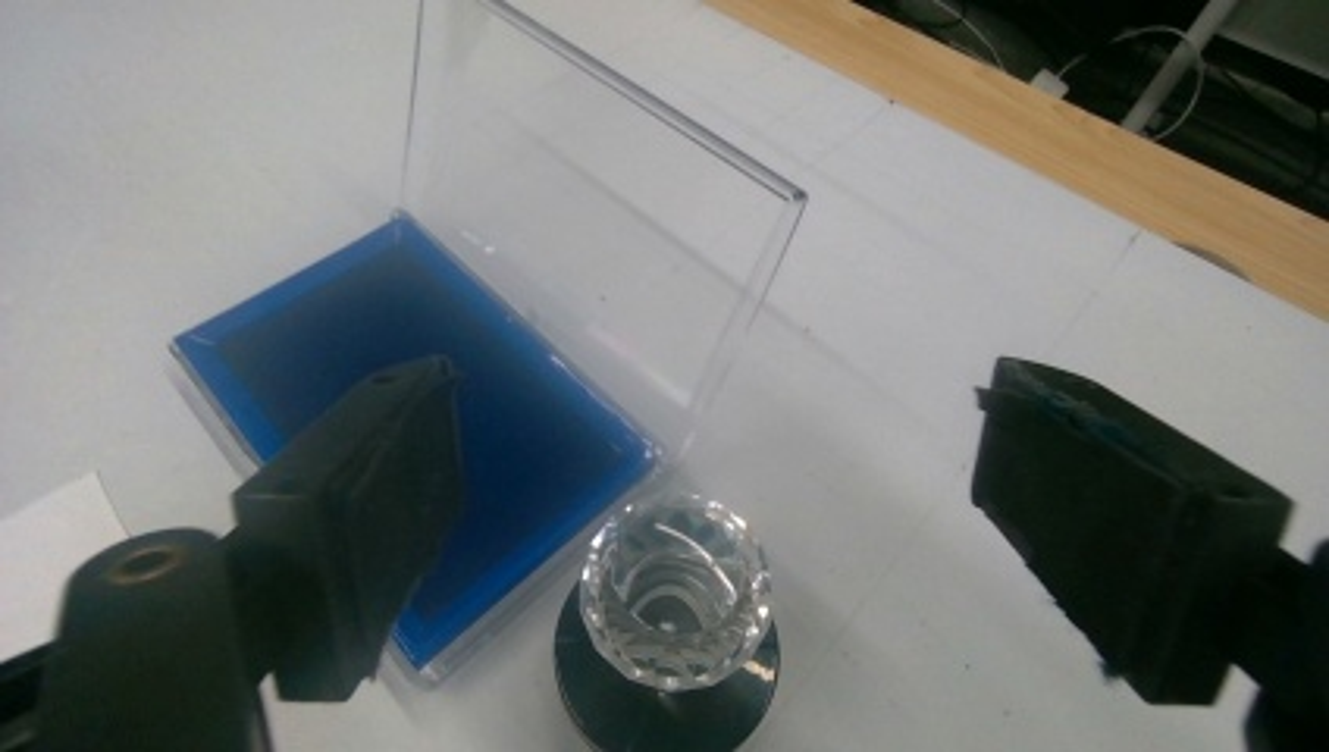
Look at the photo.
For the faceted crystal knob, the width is 33 millimeters.
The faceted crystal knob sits 120 millimeters from the camera.
